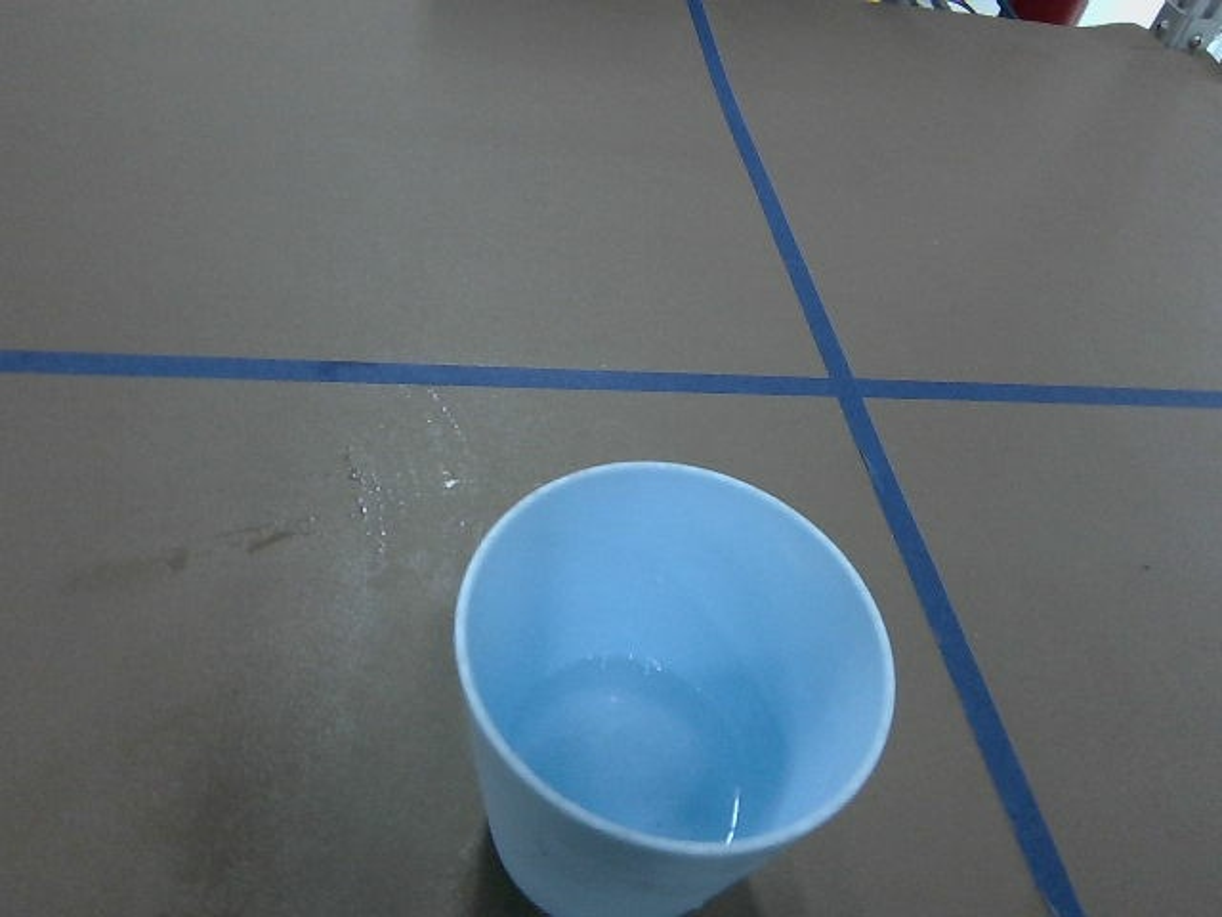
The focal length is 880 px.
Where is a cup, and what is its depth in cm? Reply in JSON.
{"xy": [676, 669], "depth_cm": 21.6}
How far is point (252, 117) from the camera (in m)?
0.39
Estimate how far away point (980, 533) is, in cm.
29.5
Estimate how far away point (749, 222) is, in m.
0.40
